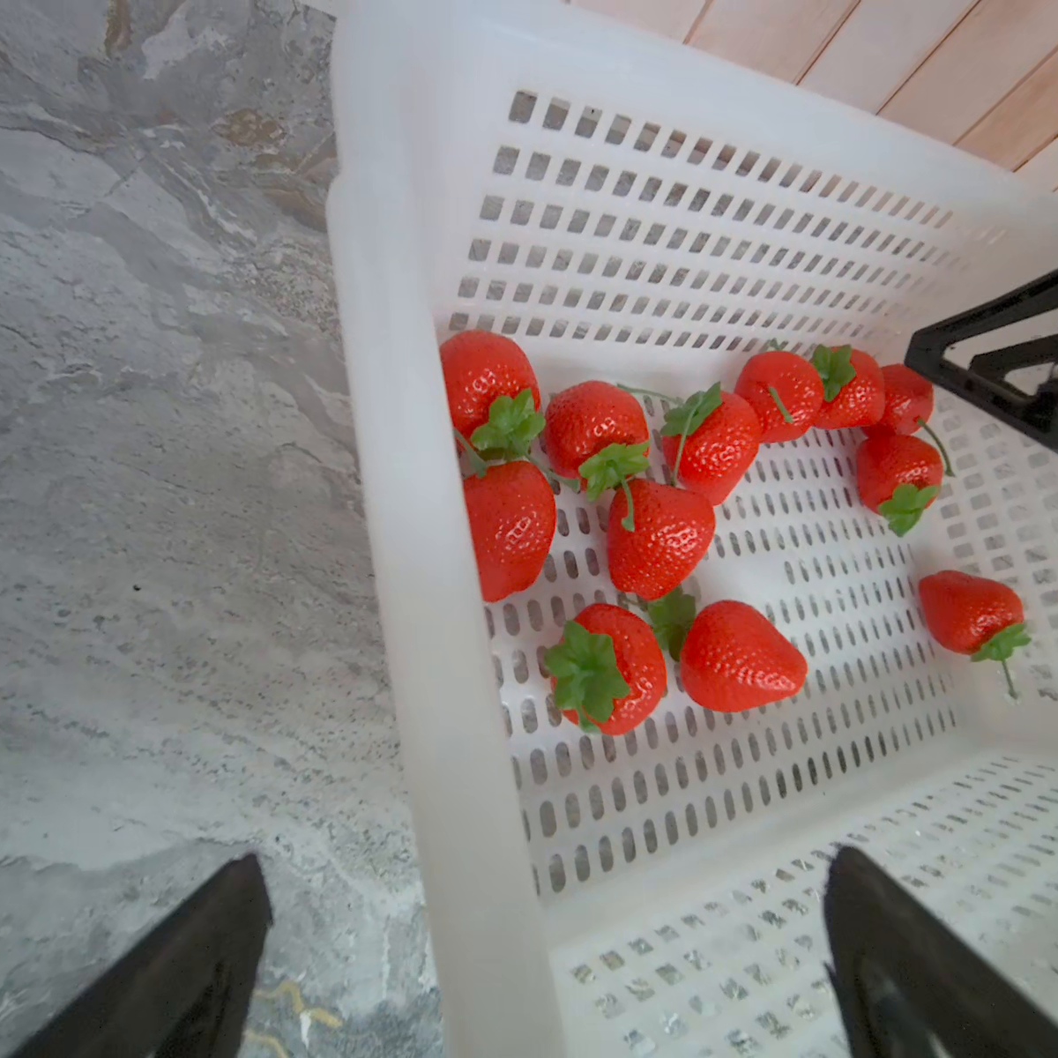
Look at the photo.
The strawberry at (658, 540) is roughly 4 cm across.
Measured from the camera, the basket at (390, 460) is 10 cm away.
